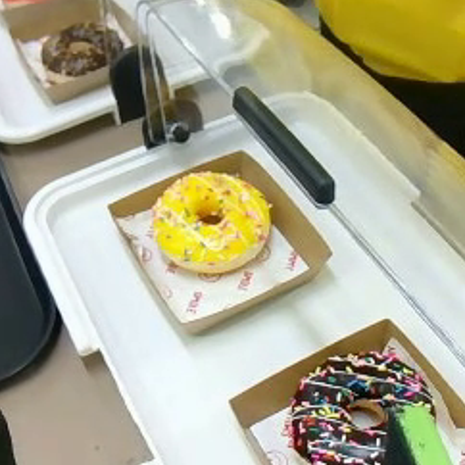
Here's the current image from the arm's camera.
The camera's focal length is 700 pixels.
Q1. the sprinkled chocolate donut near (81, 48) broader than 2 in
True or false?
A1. true

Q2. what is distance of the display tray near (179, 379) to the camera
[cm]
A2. Estimated at 48.5 cm.

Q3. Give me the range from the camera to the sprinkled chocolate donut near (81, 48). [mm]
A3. Looks like 739 mm.

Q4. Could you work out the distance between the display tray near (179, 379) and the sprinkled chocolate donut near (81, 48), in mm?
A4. About 411 mm apart.

